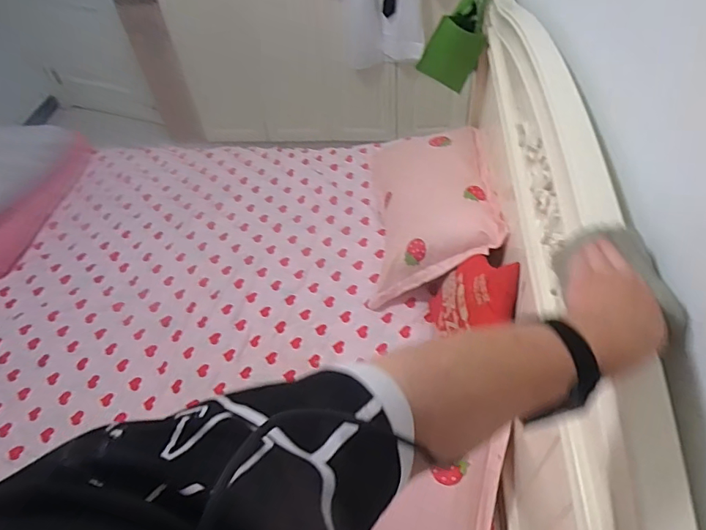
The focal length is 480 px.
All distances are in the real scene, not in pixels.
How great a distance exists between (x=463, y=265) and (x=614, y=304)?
2.463ft

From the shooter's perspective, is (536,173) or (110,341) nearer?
(536,173)

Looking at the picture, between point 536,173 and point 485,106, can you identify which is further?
point 485,106

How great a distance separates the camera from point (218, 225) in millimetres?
1633

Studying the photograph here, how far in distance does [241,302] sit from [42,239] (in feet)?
2.407

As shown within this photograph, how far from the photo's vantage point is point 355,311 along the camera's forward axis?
55.00 inches

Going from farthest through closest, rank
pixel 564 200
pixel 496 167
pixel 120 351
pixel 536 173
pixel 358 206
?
pixel 358 206, pixel 496 167, pixel 120 351, pixel 536 173, pixel 564 200

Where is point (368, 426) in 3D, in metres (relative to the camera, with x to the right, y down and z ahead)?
(0.010, 0.103, 0.307)

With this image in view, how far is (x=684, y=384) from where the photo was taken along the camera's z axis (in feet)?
1.609

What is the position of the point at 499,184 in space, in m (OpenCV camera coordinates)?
(0.433, -0.240, 1.428)

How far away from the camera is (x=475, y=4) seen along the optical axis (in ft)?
4.883

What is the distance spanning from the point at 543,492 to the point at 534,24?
3.072ft

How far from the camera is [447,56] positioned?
1.498m

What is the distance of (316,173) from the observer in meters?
1.764

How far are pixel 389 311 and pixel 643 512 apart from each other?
3.063ft

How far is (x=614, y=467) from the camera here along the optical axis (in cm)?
50.5

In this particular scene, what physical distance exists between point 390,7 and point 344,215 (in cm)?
102.1

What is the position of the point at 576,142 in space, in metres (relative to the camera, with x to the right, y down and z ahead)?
(0.321, -0.177, 0.695)

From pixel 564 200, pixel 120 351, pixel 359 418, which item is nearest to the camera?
pixel 359 418

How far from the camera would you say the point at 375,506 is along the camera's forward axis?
314 millimetres

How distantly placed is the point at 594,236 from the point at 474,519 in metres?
0.627

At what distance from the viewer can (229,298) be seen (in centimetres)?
142.8
